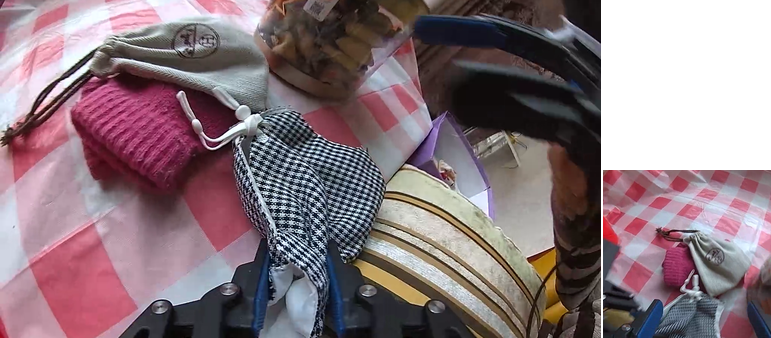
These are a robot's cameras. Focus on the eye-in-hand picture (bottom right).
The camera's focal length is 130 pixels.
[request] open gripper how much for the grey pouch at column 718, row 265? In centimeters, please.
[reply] I'd put it at 9.2 centimeters.
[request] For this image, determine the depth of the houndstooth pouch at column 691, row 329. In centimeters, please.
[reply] I'd say 19.2 centimeters.
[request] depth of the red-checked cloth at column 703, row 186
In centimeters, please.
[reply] 41.1 centimeters, roughly.
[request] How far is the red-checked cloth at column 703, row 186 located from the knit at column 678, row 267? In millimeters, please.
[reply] That's roughly 343 millimeters.
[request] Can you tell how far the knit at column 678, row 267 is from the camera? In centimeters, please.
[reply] It's 22.9 centimeters away.
